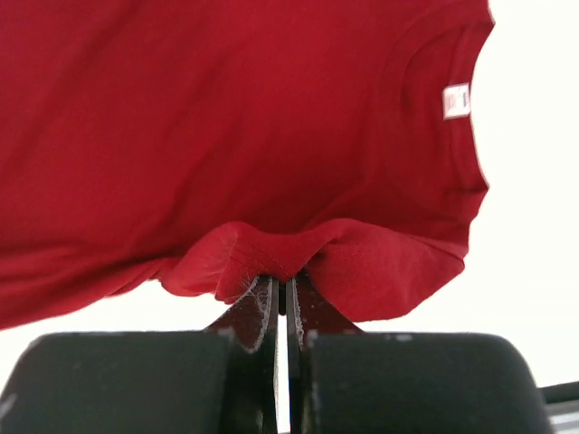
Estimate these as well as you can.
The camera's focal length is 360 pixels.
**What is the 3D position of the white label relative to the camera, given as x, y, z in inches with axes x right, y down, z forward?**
6.0, -4.4, 12.6

